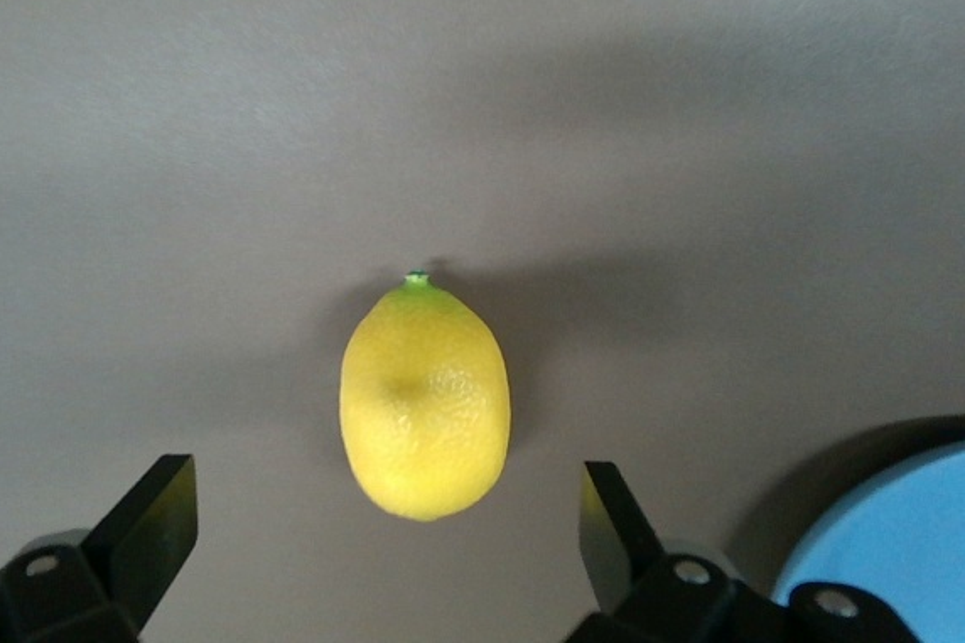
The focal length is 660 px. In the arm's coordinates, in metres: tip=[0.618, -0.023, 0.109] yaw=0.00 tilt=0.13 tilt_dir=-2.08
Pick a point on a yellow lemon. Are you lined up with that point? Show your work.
Yellow lemon: pixel (422, 394)
Going straight down, the gripper lands at: (409, 402)
Gap right in the image ≈ 0.004 m
Gap up in the image ≈ 0.003 m
Image right, in the arm's axes = (cos(yaw), sin(yaw)) = (cos(0.00), sin(0.00)) = (1.000, 0.000)
Image up, in the arm's axes = (-sin(yaw), cos(yaw)) = (0.000, 1.000)
Move = gap right × image right + gap up × image up = 0.004 × (1.000, 0.000) + 0.003 × (0.000, 1.000) = (0.004, 0.003) m
Goal = tip + move = (0.618, -0.023) + (0.004, 0.003) = (0.622, -0.020) m
Distance to move = √(0.004² + 0.003²) = 0.005 m
Lined up (within 0.02 m)? 0.005 < 0.02, so yes
